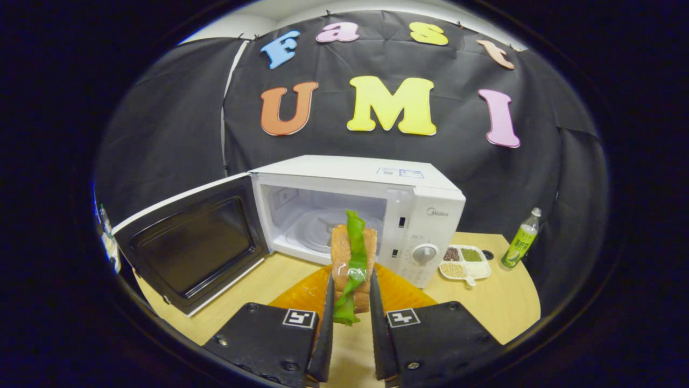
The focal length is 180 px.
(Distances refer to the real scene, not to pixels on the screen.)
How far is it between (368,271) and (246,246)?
14.02 inches

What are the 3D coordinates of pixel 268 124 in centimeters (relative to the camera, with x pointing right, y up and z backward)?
(-34.9, 36.6, -64.6)

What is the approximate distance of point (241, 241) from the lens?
33.5 centimetres

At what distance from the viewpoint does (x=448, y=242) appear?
244 millimetres

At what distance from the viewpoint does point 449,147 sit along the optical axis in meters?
0.52

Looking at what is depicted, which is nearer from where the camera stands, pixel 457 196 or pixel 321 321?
pixel 321 321

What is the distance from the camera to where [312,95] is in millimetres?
581

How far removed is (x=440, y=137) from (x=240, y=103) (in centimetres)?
91.6

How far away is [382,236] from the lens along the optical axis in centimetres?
30.8

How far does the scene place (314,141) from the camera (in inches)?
25.90

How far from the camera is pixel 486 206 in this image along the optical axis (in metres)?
0.52

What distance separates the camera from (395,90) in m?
0.53

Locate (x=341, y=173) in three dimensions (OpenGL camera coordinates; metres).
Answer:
(-0.011, 0.054, -0.341)

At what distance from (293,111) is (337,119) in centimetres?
19.9

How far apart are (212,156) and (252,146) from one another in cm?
27.8

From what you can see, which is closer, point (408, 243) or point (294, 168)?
point (408, 243)

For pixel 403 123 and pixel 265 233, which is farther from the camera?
pixel 403 123
